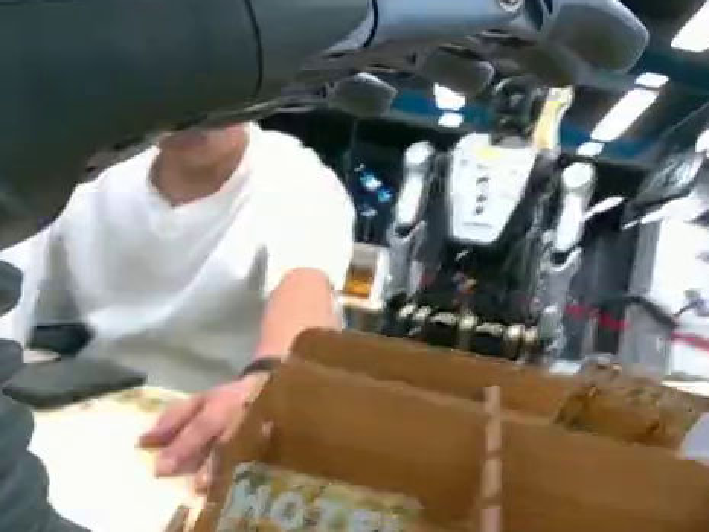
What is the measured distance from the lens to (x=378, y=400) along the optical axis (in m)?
0.295

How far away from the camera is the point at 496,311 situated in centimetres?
212.7

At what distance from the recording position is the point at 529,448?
0.922 feet

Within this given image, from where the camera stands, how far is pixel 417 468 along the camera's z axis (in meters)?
0.292

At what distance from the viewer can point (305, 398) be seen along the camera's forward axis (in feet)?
0.994

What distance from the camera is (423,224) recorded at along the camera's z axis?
2114 millimetres
